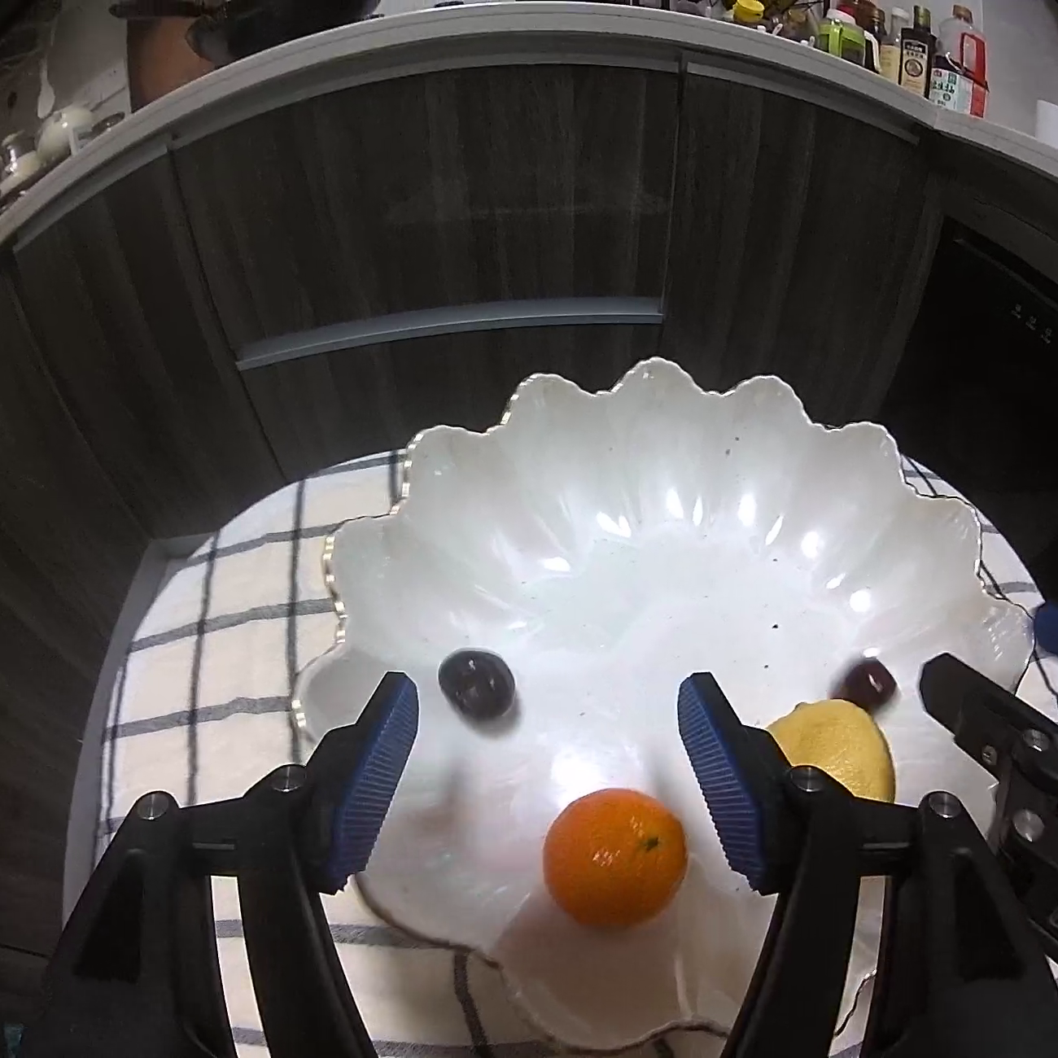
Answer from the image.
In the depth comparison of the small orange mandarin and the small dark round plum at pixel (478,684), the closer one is the small orange mandarin.
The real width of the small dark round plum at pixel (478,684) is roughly 0.029 m.
